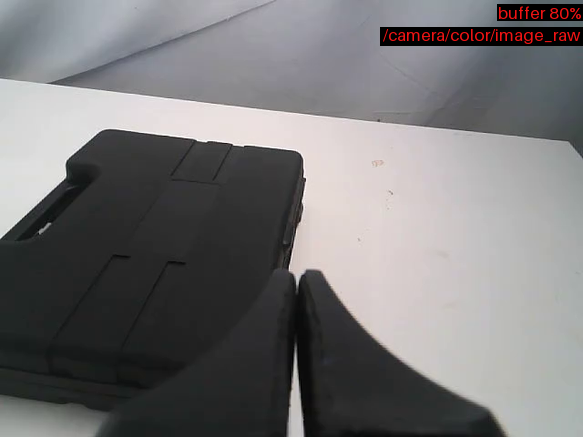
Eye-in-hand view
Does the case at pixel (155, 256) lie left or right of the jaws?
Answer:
left
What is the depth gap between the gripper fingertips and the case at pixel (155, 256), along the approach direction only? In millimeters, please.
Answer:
168
